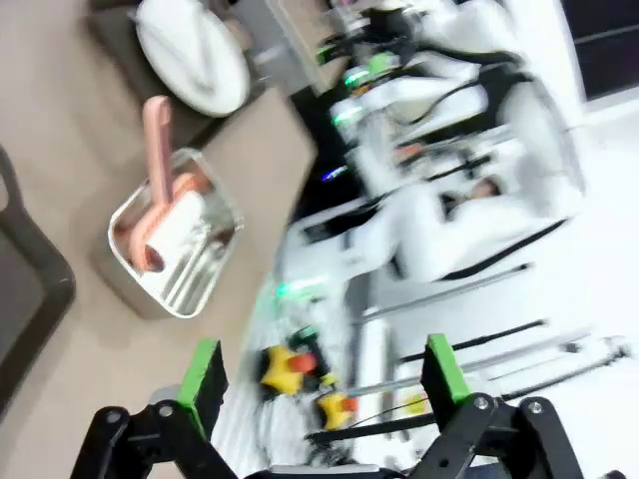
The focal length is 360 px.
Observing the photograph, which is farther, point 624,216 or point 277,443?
point 624,216

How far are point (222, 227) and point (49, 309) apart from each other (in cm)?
25.0

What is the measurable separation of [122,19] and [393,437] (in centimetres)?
131.4

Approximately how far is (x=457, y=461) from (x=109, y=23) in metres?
0.579

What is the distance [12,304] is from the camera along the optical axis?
21.6 centimetres

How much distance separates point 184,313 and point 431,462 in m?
0.317

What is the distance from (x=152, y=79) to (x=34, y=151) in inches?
9.27

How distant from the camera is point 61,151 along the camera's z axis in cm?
29.8

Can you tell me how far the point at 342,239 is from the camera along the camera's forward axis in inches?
33.90

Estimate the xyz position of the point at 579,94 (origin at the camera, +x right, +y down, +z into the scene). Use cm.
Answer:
(320.9, -185.3, 337.0)

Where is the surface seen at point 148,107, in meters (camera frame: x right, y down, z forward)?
(-0.151, -0.122, 0.283)

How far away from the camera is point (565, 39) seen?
3003 mm

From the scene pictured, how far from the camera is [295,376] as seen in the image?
69.5 cm

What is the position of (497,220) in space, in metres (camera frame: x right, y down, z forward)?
(0.376, -0.052, 0.699)

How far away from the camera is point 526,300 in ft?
8.355

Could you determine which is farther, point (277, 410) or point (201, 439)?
point (277, 410)

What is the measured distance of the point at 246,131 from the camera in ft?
2.112

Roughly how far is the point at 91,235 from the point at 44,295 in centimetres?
8.8

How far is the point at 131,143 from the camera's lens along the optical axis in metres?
0.390

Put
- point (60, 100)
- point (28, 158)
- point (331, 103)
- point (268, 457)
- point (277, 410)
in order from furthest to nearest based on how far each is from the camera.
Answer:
1. point (331, 103)
2. point (277, 410)
3. point (268, 457)
4. point (60, 100)
5. point (28, 158)

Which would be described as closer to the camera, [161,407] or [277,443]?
[161,407]

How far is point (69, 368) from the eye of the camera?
9.85 inches

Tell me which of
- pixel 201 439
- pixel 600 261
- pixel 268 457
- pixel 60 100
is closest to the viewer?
pixel 201 439
